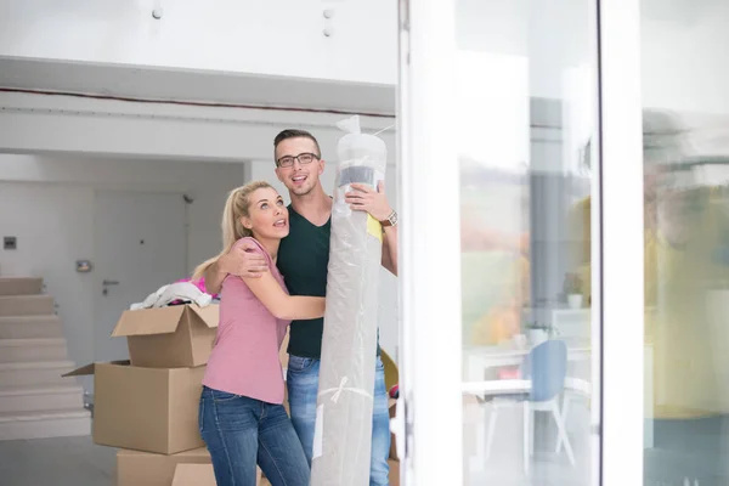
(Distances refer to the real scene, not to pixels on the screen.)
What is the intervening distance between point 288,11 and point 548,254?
341cm

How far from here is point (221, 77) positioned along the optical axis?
16.3ft

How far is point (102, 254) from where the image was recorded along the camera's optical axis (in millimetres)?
8609

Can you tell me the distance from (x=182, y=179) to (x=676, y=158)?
7.36 metres

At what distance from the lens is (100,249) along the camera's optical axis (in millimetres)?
8602

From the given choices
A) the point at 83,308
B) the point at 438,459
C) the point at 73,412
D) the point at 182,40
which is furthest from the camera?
the point at 83,308

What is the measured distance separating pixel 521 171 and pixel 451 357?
1.29 feet

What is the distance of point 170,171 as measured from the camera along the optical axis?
8.62 metres

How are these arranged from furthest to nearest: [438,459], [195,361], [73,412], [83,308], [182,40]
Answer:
1. [83,308]
2. [73,412]
3. [182,40]
4. [195,361]
5. [438,459]

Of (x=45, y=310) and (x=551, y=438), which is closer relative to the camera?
(x=551, y=438)

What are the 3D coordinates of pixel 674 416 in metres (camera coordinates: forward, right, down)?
(1.77, 0.63, 0.35)

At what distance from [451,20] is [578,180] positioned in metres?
0.41

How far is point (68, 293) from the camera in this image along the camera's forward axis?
27.6 ft

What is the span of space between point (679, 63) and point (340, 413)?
118 centimetres

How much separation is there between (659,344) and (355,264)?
832 millimetres

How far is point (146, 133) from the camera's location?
226 inches

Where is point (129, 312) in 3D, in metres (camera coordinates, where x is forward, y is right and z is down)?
(3.81, -1.03, 0.31)

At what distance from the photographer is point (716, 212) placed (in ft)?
5.80

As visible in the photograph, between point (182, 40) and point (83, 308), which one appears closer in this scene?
point (182, 40)

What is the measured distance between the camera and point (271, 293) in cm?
243

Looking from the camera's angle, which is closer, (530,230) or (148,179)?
(530,230)

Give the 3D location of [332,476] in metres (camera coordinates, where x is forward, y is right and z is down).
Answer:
(2.26, -0.08, 0.61)

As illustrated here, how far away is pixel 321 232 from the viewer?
2586 millimetres
